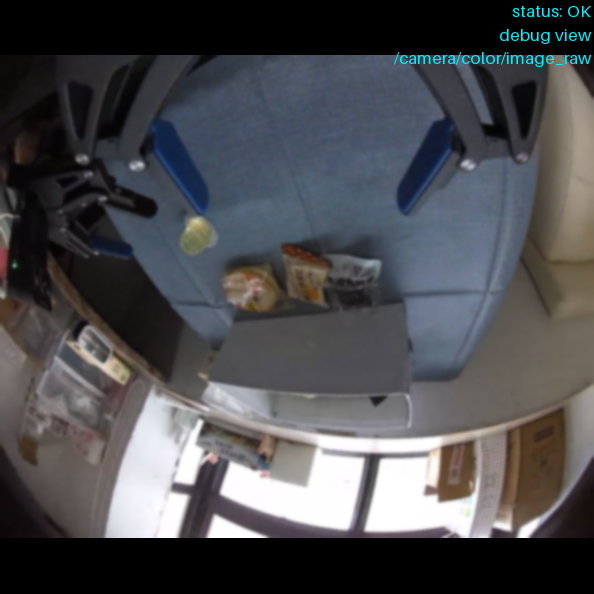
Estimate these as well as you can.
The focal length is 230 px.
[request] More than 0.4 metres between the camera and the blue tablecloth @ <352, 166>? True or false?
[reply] False.
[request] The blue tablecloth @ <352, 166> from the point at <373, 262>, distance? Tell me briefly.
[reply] roughly 0.094 metres
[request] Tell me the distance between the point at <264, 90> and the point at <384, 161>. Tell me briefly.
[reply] Close to 0.118 metres.
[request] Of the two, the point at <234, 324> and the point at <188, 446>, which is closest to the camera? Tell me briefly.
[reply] It looks like the point at <234, 324> is nearer.
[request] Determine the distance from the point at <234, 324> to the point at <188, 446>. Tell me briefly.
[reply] ~0.847 metres
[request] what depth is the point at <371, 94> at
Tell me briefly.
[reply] That's 0.125 metres.
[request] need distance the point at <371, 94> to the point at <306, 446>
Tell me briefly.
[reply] The distance is about 0.962 metres.
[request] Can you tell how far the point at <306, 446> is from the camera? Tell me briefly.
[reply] About 0.701 metres.
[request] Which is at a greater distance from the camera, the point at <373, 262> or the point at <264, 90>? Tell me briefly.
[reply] The point at <373, 262> is deeper.
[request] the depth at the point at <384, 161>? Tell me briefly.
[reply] Estimated at 0.163 metres.
